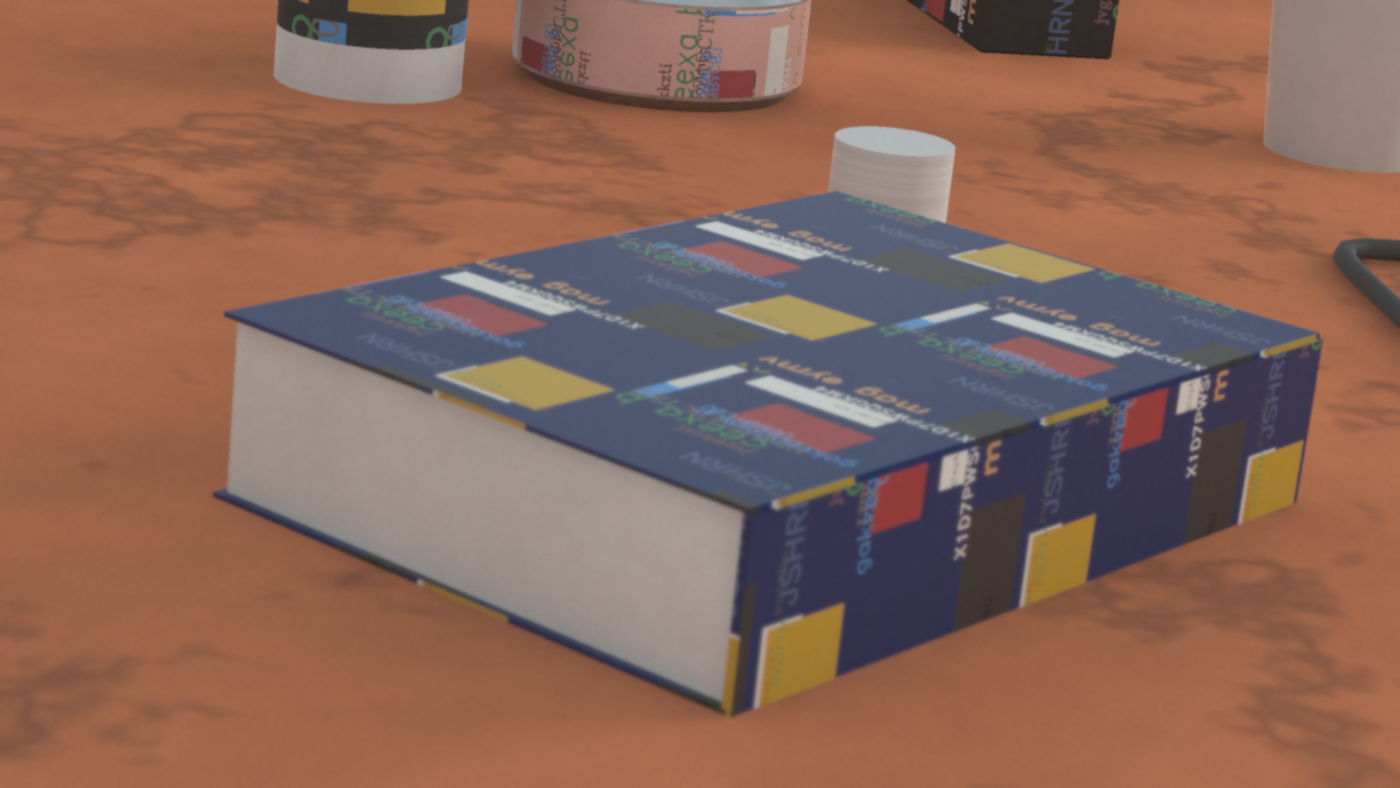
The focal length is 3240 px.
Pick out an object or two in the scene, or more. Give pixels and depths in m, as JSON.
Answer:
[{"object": "book", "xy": [763, 435], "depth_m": 0.529}]

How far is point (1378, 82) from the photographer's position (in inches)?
36.11

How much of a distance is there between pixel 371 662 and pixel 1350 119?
1.608ft

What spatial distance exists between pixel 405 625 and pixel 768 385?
7.7 centimetres

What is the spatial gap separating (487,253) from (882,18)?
36.0 cm

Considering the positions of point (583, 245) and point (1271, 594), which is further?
point (583, 245)

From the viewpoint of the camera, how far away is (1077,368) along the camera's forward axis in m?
0.584

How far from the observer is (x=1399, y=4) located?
90.9cm

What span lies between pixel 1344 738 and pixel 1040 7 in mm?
547

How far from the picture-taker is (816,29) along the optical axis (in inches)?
41.26

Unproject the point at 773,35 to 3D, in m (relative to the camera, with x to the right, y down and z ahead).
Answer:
(0.021, -0.101, 0.914)

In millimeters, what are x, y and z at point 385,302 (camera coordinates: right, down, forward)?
(-56, -16, 579)

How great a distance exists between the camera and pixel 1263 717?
52.6 cm

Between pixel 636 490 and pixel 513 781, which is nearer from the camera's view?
pixel 513 781

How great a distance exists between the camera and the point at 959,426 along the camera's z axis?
0.544 metres

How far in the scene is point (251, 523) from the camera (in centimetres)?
56.4

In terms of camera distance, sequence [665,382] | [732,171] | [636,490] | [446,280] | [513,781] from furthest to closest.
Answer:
[732,171] > [446,280] > [665,382] > [636,490] > [513,781]

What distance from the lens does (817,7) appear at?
1.085 meters
